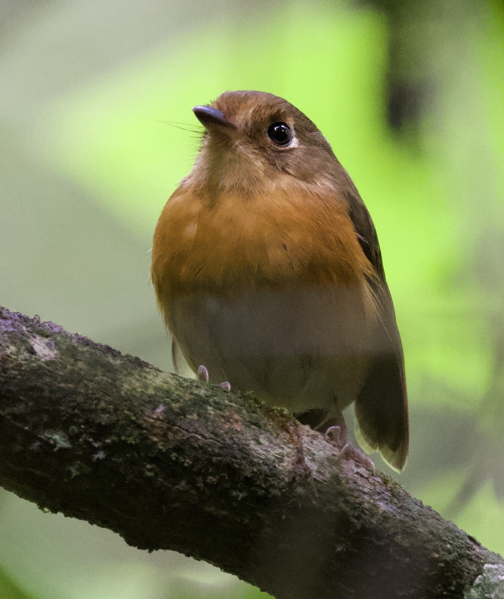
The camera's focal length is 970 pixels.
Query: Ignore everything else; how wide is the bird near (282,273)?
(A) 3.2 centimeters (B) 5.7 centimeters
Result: B
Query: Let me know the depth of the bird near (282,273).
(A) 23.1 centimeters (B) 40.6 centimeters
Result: A
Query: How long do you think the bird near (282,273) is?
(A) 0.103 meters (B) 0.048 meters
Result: A
